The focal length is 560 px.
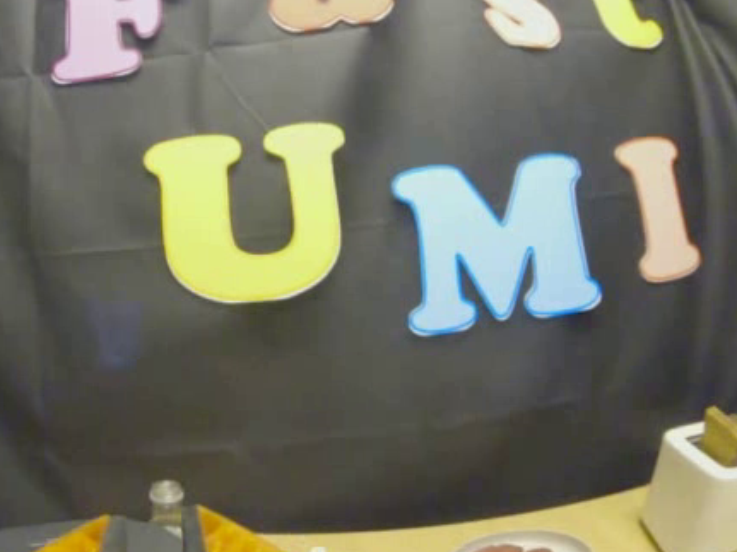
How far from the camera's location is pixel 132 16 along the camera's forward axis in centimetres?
93.5

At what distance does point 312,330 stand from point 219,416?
0.23m

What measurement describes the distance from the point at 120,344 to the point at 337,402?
0.40 m

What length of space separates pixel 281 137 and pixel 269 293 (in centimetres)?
31.1

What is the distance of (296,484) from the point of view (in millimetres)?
911

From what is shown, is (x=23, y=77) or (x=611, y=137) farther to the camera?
(x=611, y=137)

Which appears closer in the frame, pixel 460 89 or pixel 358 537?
pixel 358 537

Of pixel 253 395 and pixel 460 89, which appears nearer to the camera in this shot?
pixel 253 395

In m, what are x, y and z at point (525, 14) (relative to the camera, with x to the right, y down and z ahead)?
(0.408, -0.620, 1.068)

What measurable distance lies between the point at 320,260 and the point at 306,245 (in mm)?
37

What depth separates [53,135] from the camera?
87.9cm

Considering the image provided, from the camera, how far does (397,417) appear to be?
944 mm

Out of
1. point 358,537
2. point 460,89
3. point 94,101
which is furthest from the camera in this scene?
point 460,89

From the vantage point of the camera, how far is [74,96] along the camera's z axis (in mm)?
896

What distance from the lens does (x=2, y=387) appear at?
32.08 inches

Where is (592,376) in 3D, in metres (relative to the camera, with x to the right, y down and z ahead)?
(0.455, 0.219, 0.996)

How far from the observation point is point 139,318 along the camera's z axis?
34.46 inches

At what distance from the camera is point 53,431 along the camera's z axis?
0.83 meters

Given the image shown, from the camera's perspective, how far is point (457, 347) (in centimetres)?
96.7

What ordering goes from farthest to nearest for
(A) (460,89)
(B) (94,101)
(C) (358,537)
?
1. (A) (460,89)
2. (B) (94,101)
3. (C) (358,537)

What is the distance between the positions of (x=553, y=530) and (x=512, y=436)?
0.24 metres

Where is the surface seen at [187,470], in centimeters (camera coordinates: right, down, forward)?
(-29.3, 40.0, 87.8)

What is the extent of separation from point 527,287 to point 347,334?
349 millimetres
